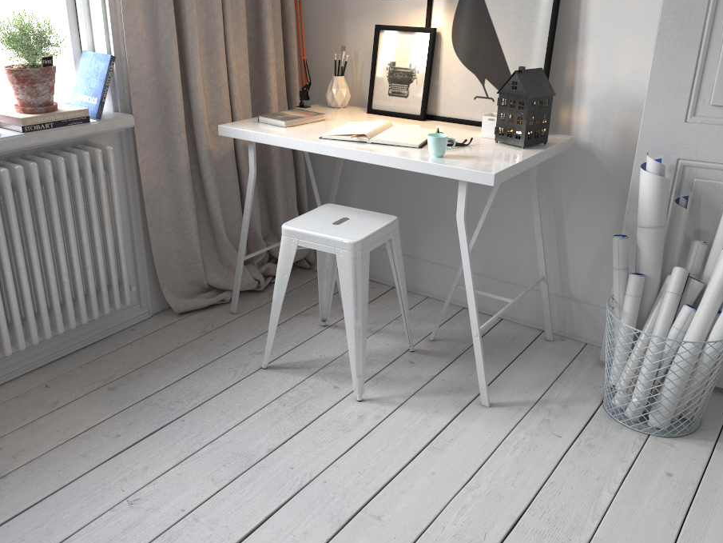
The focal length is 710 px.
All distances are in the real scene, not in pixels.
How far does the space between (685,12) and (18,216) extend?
6.91 feet

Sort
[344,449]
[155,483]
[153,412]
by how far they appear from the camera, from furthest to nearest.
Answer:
[153,412]
[344,449]
[155,483]

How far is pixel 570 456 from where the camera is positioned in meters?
2.08

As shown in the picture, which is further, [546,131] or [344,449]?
[546,131]

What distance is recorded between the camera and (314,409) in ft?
7.44

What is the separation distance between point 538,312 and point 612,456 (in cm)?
82

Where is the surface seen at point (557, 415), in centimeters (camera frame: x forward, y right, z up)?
(227, 62, -46)

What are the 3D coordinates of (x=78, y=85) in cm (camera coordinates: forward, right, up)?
(244, -98, 64)

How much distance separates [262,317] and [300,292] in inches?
11.2

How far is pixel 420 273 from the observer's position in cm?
309

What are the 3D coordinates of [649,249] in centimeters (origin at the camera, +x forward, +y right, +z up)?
(221, 89, 7)

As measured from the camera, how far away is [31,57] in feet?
7.11

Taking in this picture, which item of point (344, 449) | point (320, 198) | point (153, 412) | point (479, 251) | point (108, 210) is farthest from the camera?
point (320, 198)

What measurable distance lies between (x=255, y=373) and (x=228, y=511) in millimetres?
689

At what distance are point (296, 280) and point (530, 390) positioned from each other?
1.25 metres

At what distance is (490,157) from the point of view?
2.18 meters

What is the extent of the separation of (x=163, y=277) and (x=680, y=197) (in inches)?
74.3

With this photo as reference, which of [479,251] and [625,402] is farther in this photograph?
[479,251]

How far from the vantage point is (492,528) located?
180cm

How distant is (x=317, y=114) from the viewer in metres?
2.65

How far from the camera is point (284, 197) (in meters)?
3.06

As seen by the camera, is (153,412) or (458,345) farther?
(458,345)

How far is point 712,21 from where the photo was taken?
2062 mm
